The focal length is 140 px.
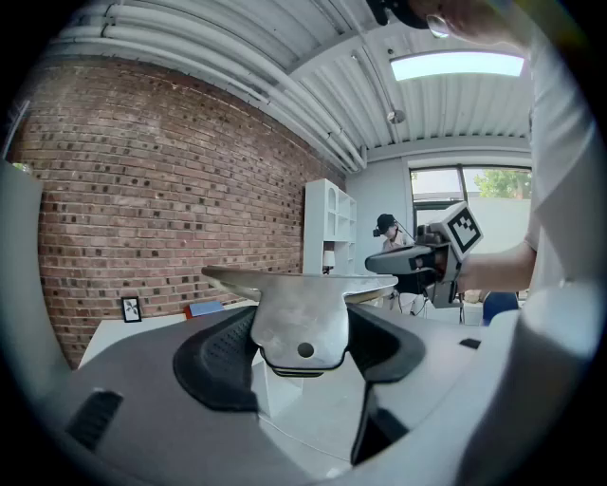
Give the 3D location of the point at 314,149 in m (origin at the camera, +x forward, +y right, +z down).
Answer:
(1.829, 0.157, -1.280)

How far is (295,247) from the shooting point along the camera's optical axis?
5.169 ft

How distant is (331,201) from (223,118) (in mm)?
1325

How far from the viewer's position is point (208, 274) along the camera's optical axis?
103 millimetres

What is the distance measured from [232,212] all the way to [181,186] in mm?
403

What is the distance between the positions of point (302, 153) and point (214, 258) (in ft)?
5.008

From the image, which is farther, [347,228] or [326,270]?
[347,228]

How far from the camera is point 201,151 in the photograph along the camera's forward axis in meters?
0.782

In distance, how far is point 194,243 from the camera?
0.815 metres

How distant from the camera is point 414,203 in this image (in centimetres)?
210.5

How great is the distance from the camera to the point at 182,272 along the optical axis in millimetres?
750

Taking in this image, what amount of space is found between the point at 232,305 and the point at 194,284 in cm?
32.9

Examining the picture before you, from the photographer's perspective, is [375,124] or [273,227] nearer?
[273,227]

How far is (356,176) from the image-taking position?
2.487m

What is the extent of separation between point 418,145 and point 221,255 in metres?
3.076

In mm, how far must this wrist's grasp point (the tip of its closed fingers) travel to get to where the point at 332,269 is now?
1947

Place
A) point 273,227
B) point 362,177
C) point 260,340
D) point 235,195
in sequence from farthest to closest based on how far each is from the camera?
point 362,177 → point 273,227 → point 235,195 → point 260,340

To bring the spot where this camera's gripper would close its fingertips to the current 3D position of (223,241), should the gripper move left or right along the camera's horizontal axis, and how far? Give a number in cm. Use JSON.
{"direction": "left", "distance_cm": 59.4}

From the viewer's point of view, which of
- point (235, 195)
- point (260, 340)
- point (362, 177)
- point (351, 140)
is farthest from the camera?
point (362, 177)

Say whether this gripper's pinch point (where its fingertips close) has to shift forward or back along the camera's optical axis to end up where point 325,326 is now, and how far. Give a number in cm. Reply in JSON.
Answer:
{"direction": "back", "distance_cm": 4.0}

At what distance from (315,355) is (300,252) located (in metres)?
1.581

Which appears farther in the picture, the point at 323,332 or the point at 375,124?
the point at 375,124

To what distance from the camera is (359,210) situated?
2442 millimetres

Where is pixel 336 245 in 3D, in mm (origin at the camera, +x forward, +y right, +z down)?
(2032, 476, 83)

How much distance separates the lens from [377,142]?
2055mm

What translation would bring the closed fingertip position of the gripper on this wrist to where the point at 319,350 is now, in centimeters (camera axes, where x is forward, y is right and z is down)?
(-4.6, 0.0, 0.5)

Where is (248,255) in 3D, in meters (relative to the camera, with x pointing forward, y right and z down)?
(1.135, -0.458, 0.134)
